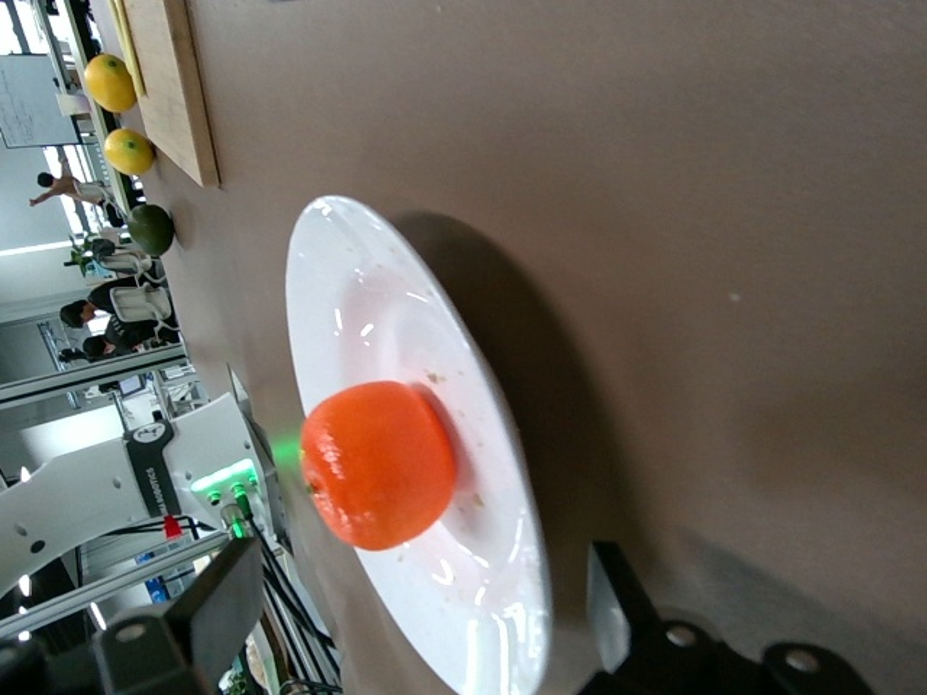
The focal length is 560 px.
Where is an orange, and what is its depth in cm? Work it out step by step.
Pixel: (378, 456)
Edge pixels: (341, 391), (414, 536)
Size in pixels = √((414 − 341)² + (536 − 391)²) = 162 px
Actual size ≈ 6.1 cm
Distance = focal length × actual size ÷ size in pixels = 560 × 6.1 ÷ 162 = 21.1 cm
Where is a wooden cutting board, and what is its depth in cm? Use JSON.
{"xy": [171, 104], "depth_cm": 48.5}
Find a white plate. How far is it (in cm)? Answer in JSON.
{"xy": [465, 587], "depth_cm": 22.8}
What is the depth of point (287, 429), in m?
0.498
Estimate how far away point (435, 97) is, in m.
0.181
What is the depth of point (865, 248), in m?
0.092
